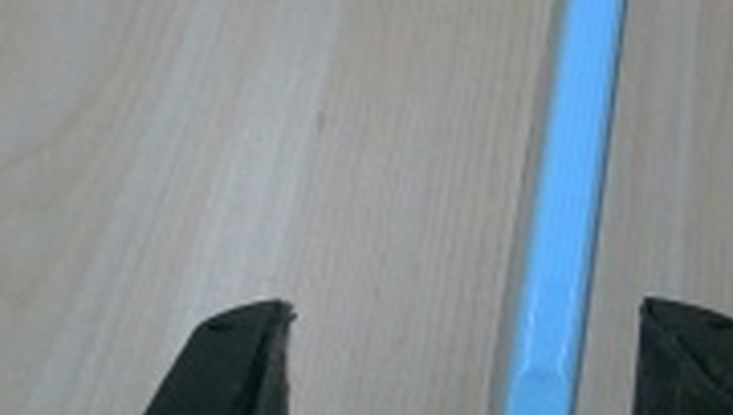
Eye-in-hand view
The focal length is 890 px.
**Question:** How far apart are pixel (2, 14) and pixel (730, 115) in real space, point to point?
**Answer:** 0.17 metres

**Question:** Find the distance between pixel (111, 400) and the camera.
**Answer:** 0.17 metres

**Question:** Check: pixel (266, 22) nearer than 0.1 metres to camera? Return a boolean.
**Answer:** false

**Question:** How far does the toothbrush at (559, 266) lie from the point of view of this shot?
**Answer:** 0.17 metres

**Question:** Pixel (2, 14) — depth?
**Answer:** 0.22 metres

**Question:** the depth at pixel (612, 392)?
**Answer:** 0.17 metres

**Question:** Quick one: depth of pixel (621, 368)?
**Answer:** 0.17 metres

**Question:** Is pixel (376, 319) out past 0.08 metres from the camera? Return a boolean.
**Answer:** true

